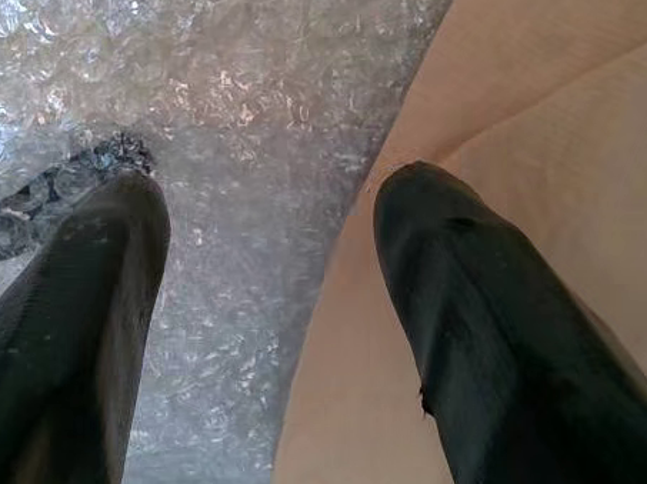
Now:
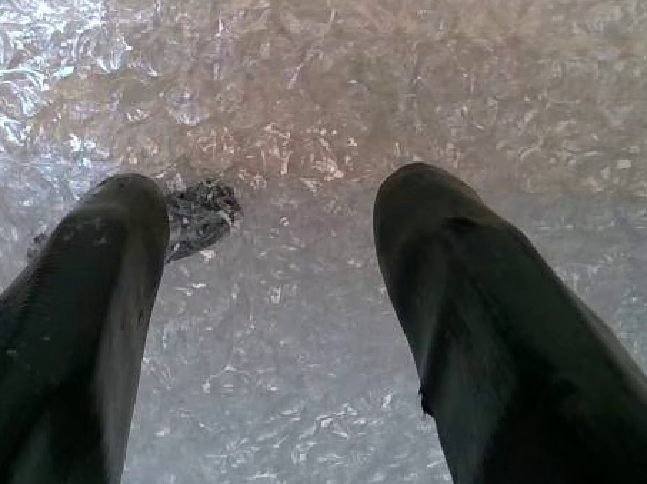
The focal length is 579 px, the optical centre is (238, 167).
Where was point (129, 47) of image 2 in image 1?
[24, 9]
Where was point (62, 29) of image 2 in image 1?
out of view
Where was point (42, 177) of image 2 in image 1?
out of view
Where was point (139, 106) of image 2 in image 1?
[41, 67]
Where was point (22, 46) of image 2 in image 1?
out of view
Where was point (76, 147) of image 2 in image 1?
out of view
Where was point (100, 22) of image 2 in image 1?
out of view
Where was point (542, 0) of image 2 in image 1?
out of view
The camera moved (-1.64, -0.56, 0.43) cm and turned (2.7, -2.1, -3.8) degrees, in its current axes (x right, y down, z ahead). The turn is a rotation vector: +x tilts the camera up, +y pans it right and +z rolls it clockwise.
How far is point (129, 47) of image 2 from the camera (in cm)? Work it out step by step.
In image 1: (24, 9)
Lens distortion: small
With the camera's turn undone = (24, 9) rotated by (-2.7, 2.1, 3.8) degrees = (60, 27)
Parallax in x = 60 − 129 = -69 px
Pixels from centre = 60 − 238 = -178 px
Depth = (focal length × move right − pixels from centre × move ahead) / parallax = (579 × (-1.64) − (-178) × 0.43) / (-69) = (-949.56 − (-76.54)) / (-69) = -873.02 / (-69) = 12.7 cm
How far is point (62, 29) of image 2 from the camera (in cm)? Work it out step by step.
In image 1: out of view, so can't triangulate
Estimated depth ≈ 12.5 cm
